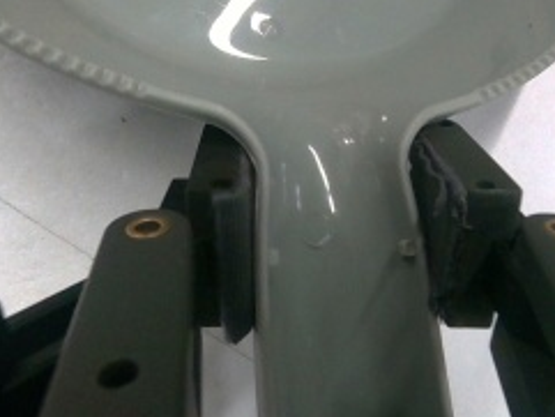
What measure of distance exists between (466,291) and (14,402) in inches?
2.72

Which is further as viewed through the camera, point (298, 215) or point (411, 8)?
point (411, 8)

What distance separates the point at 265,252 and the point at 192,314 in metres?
0.028

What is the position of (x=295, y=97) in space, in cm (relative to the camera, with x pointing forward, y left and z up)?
(10.8, -0.4, 2.4)

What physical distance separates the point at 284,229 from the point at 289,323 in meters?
0.017

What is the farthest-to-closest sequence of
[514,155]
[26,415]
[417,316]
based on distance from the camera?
[514,155]
[417,316]
[26,415]

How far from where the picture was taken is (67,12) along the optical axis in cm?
10.4

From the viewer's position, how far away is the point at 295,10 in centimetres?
11.9

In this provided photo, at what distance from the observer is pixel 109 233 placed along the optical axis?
7.6 centimetres

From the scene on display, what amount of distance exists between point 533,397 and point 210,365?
0.066 meters

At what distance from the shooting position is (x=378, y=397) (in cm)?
7.9

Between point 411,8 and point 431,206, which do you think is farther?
point 411,8

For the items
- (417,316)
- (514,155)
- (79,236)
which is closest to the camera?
(417,316)

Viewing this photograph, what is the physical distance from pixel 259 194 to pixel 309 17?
0.053 metres

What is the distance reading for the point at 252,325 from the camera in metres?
0.088

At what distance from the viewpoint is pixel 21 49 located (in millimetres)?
81

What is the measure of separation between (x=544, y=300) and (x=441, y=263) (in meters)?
0.020

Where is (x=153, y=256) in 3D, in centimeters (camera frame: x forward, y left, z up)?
(7.1, 1.7, -0.7)

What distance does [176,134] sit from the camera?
0.374 feet

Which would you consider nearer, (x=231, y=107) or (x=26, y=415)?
(x=26, y=415)

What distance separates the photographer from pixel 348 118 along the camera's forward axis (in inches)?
4.04

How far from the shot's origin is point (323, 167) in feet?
0.317

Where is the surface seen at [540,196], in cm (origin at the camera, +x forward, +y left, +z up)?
(13.5, -7.2, 0.3)
